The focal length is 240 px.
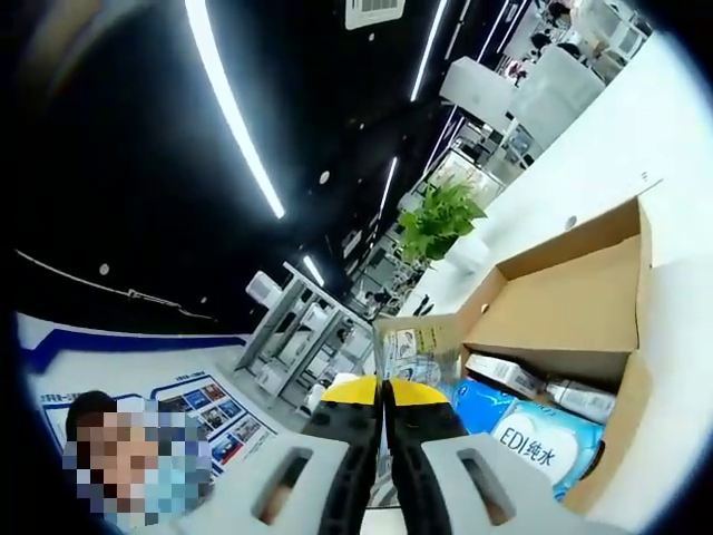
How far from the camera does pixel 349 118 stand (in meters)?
2.660

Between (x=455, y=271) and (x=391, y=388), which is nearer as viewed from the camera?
(x=391, y=388)

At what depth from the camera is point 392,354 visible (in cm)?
11.7

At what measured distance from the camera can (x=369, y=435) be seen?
0.204 feet

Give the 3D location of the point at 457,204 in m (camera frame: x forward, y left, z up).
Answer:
(0.569, -0.214, 0.176)

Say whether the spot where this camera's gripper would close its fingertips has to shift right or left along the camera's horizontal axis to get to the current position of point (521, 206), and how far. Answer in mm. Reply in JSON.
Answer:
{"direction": "right", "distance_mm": 413}

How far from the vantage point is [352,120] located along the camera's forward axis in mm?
2743

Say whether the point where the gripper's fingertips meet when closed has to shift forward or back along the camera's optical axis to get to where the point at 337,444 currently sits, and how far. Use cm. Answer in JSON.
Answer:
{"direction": "back", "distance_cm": 7.1}

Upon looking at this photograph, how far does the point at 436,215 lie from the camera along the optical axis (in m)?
0.601

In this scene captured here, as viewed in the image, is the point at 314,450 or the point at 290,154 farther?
the point at 290,154

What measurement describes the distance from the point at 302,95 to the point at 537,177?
231.9 centimetres

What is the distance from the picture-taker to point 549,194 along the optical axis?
1.367 feet

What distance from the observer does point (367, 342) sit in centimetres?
233.8

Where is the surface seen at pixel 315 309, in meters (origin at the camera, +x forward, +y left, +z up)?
(2.360, 0.613, -0.383)

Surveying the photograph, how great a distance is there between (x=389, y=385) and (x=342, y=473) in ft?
0.172

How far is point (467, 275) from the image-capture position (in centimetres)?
69.5

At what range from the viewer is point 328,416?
71 mm

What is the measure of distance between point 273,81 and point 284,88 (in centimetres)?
16.7

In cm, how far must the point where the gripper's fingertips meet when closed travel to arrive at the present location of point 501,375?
12.4

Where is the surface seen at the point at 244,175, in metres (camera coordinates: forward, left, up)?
(1.927, 1.295, 0.959)

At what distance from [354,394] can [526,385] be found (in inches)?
6.89

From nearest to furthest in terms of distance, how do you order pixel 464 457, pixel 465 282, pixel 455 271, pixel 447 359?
1. pixel 464 457
2. pixel 447 359
3. pixel 465 282
4. pixel 455 271

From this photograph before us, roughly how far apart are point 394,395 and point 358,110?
3.445m

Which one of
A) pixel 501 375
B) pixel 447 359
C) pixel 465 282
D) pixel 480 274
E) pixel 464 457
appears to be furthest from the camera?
pixel 465 282

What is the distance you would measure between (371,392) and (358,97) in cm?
334.3

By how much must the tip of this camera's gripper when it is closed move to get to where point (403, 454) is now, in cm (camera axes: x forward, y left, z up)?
(-7.4, 0.3, 0.1)

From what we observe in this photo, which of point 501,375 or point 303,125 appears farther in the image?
point 303,125
